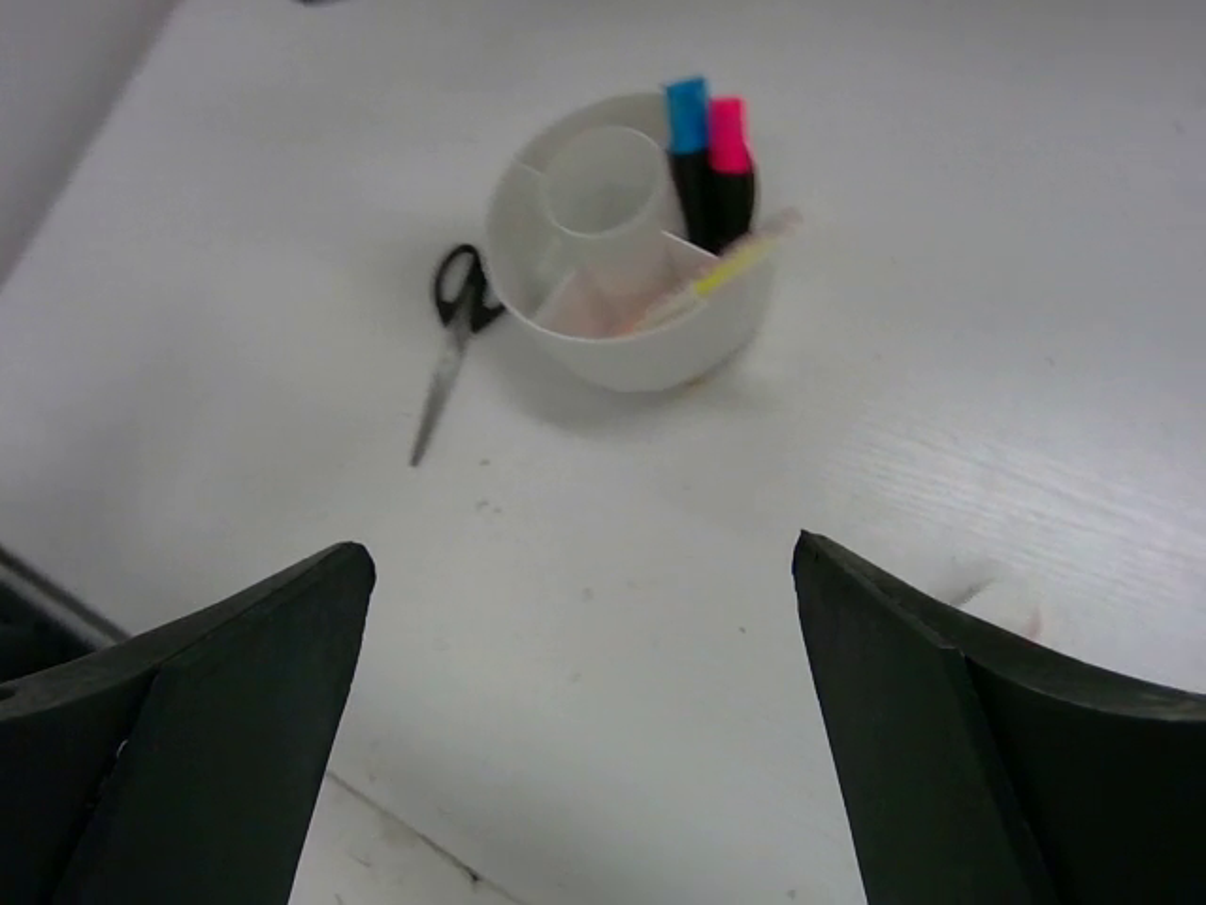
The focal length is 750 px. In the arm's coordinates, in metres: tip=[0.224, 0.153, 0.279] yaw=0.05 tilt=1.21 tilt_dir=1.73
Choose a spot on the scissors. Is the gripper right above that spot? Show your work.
Scissors: pixel (466, 315)
Going straight down, the gripper lands at: (743, 646)
Offset right in the picture ≈ -0.168 m
Offset up in the picture ≈ 0.220 m
Picture right, in the arm's axes = (cos(yaw), sin(yaw)) = (cos(0.05), sin(0.05)) = (0.999, 0.050)
Picture up, in the arm's axes = (-sin(yaw), cos(yaw)) = (-0.050, 0.999)
Move = offset right × picture right + offset up × picture up = -0.168 × (0.999, 0.050) + 0.220 × (-0.050, 0.999) = (-0.179, 0.211) m
New position = tip + move = (0.224, 0.153) + (-0.179, 0.211) = (0.045, 0.364) m
Distance to move = √((-0.179)² + 0.211²) = 0.277 m
Lined up (within 0.02 m)? 0.277 ≥ 0.02, so no
